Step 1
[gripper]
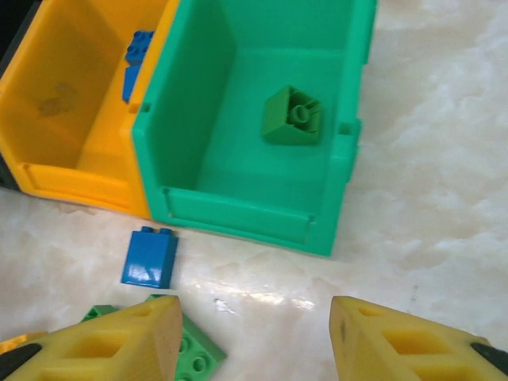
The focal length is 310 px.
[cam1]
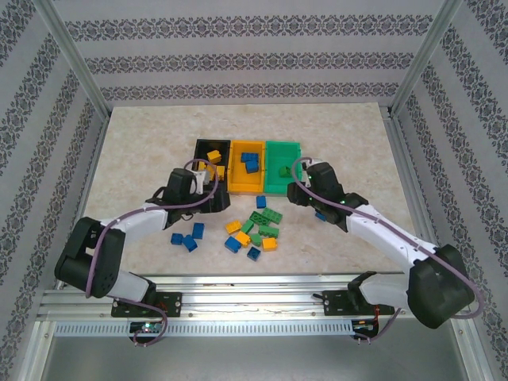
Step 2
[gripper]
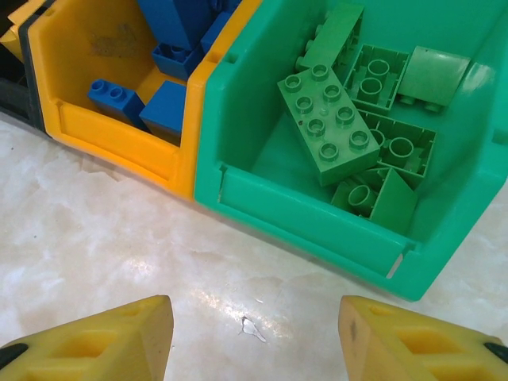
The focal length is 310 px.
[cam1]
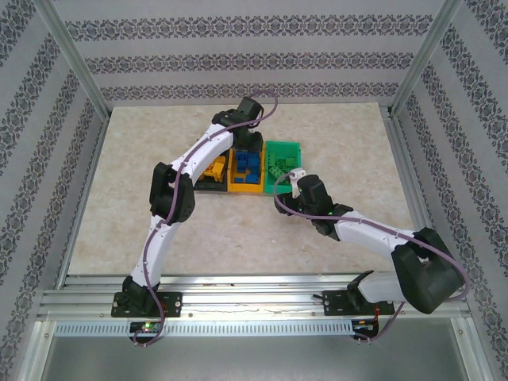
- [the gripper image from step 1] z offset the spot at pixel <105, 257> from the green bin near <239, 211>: 0.06 m.
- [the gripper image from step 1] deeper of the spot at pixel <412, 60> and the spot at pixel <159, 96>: The spot at pixel <412, 60>.
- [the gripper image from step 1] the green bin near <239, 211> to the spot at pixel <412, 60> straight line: 0.18 m.
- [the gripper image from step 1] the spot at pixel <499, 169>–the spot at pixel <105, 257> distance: 0.29 m.
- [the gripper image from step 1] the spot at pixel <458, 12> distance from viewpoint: 0.24 m.
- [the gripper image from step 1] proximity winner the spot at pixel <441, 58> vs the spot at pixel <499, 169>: The spot at pixel <499, 169>.
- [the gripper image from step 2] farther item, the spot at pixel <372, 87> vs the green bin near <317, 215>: The spot at pixel <372, 87>.
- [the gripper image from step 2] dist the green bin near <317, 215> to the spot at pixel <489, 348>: 0.09 m.
